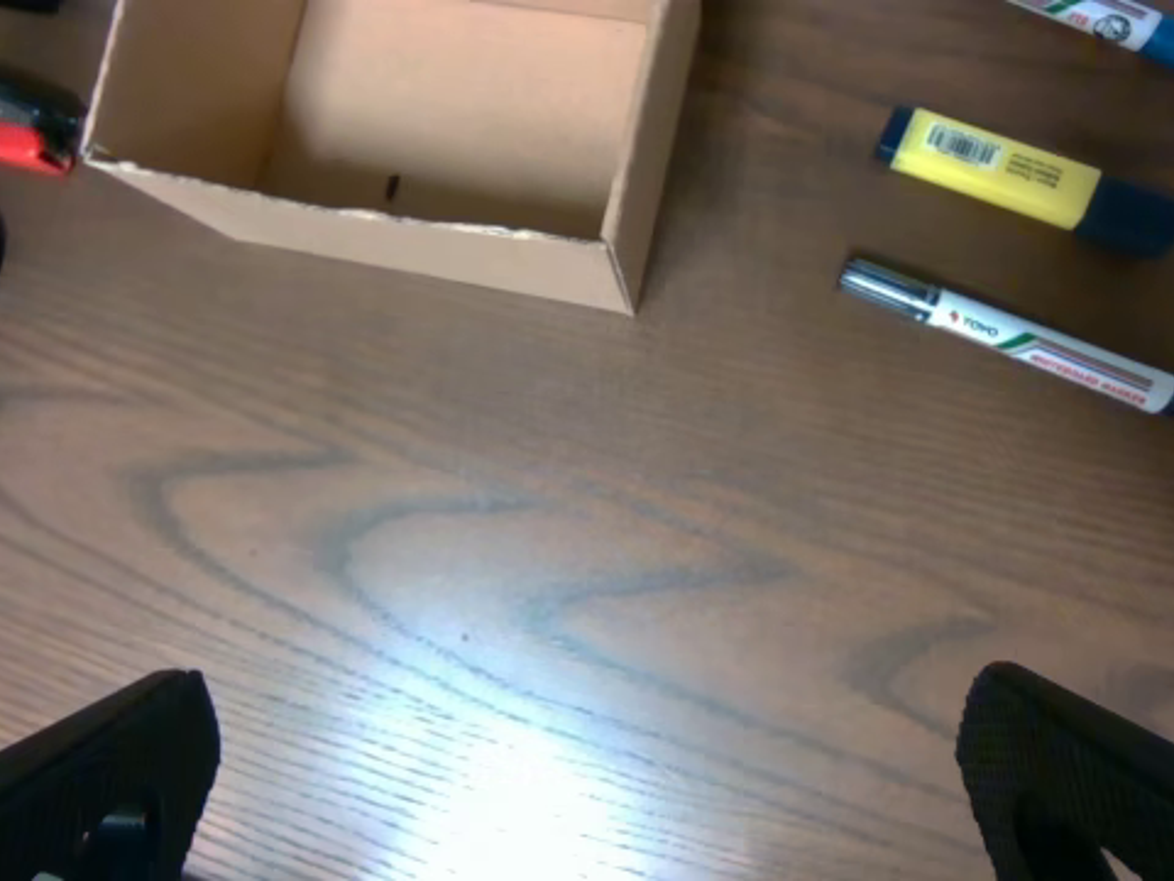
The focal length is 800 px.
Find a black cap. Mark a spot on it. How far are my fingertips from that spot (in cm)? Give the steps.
Where the fingertips would meet: at (578, 728), depth ≈ 9.5 cm
Black cap: at (1133, 221), depth ≈ 30.1 cm
Ahead = object depth - fingertip depth = 30.1 - 9.5 = 20.6 cm
Right of the fingertips ≈ 21.2 cm
Down from the fingertips ≈ -11.7 cm
Distance = sqrt(ahead^2 + right^2 + down^2) = sqrt(20.6^2 + 21.2^2 + (-11.7)^2) = 31.8 cm
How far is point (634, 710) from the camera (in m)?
0.330
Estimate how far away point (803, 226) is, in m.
0.335
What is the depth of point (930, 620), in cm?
31.7
